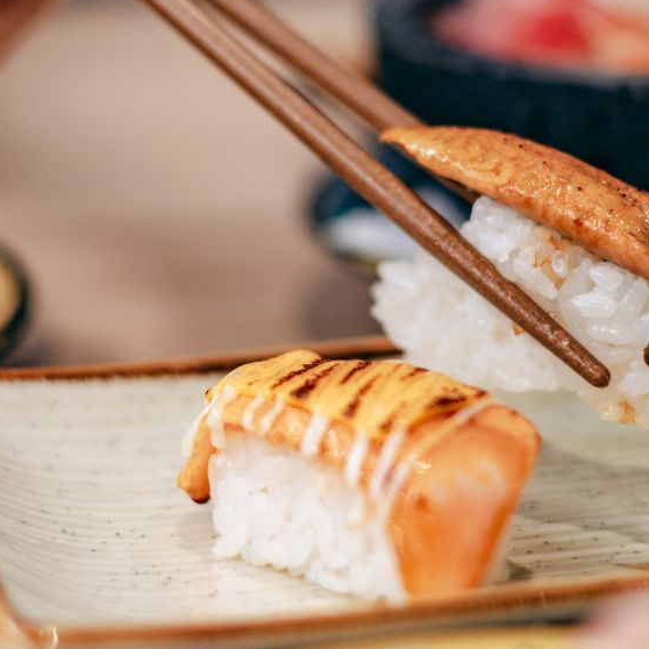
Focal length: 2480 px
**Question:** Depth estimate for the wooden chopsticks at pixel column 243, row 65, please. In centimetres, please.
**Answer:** 43.9 cm

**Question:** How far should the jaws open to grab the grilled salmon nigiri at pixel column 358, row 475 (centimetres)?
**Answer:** 3.6 cm

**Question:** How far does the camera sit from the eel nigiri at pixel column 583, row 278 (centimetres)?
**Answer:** 41.3 cm

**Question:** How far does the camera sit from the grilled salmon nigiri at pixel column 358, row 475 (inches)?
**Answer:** 15.1 in

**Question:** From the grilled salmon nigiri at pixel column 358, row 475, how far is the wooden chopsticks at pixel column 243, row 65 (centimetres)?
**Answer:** 9.0 cm

